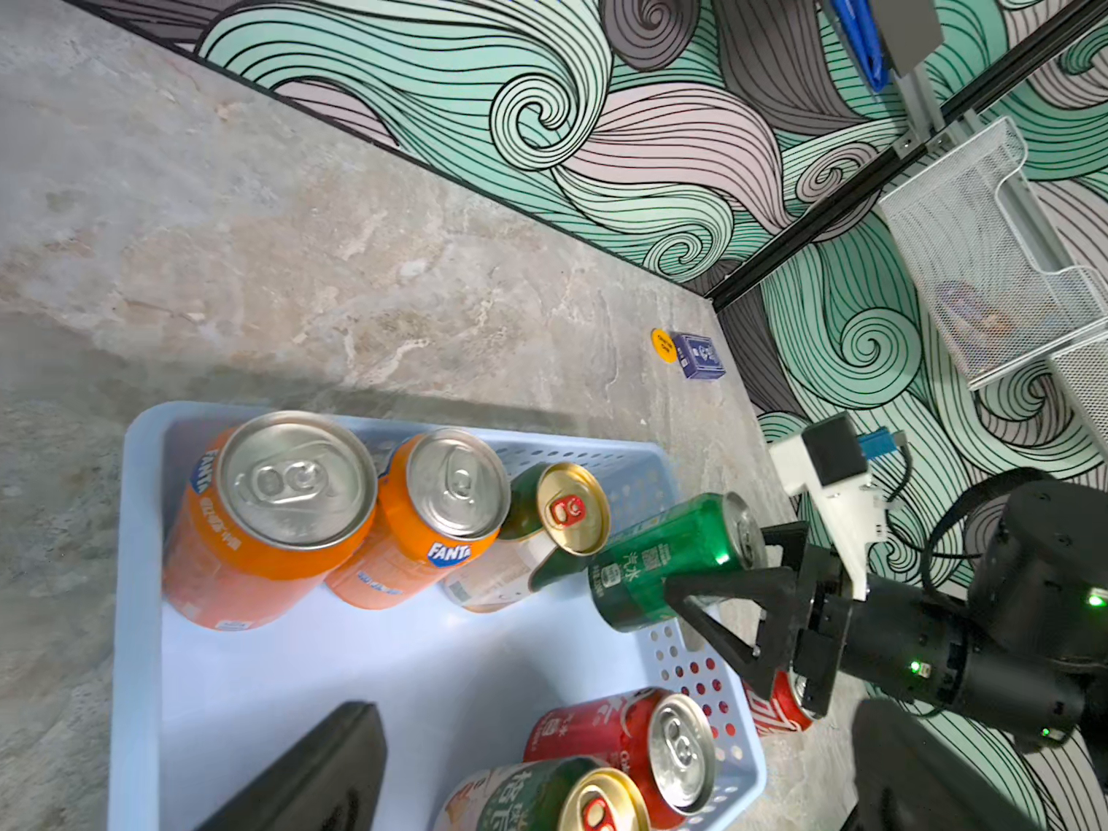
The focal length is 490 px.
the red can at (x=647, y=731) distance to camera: 26 centimeters.
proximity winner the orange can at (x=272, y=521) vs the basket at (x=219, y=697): The orange can.
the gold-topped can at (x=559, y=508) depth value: 28 centimeters.
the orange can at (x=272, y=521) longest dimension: 11 centimeters.
